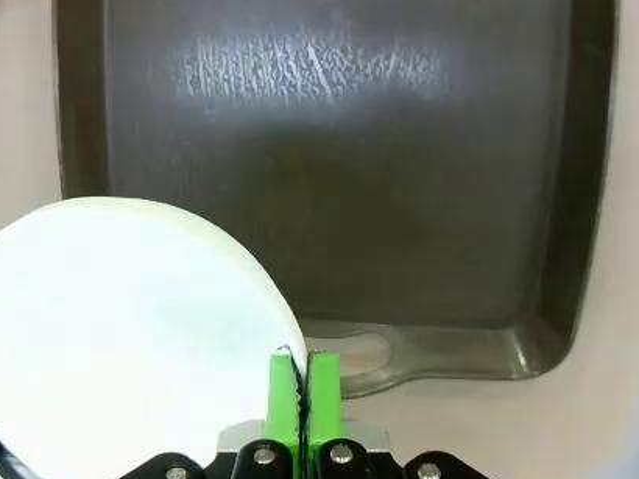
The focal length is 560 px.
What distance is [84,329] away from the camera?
158 mm

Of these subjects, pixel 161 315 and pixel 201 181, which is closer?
pixel 161 315

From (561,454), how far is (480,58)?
0.27 meters

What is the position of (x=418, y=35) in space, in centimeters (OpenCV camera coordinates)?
(5.1, -10.2, 27.0)

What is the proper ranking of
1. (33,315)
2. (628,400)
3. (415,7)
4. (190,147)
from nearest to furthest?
(33,315)
(415,7)
(190,147)
(628,400)

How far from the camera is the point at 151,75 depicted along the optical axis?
28.8 cm

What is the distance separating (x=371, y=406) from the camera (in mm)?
347

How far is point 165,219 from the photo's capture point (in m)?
0.14

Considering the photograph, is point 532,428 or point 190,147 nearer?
point 190,147

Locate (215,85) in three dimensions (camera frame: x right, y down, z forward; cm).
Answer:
(-5.4, -8.1, 28.7)

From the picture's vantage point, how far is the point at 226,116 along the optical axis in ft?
0.96

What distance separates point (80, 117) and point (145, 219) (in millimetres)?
175

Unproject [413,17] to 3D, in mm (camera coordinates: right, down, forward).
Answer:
(48, -111, 267)

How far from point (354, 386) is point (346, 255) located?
74 mm

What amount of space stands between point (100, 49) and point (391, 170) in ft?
0.57

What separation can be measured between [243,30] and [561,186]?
0.19m

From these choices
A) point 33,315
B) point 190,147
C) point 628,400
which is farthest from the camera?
point 628,400

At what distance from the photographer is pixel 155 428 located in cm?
17.4

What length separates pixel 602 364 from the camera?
326 millimetres

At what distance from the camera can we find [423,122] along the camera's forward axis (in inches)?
11.19

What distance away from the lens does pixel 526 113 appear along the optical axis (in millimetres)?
277

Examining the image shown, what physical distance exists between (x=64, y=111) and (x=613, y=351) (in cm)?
35.5

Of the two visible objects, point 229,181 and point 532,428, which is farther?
point 532,428
